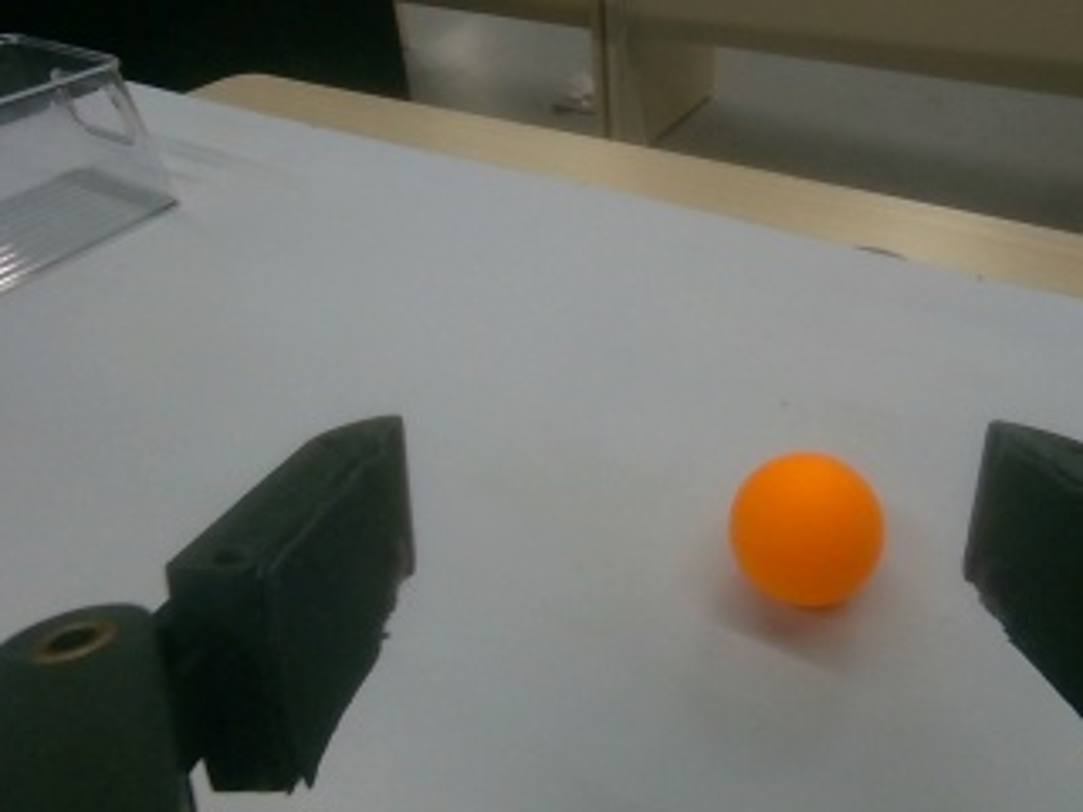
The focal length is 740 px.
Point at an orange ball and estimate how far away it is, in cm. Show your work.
Position in the image: (810, 529)
Edges: (807, 455), (807, 607)
Size in pixels = 607 - 455 = 152 px
True size ~ 3.9 cm
Distance = focal length * true size / size in pixels = 740 * 3.9 / 152 = 19.0 cm
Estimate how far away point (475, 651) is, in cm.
19.9
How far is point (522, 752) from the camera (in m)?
0.179
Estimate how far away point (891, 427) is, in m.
0.254
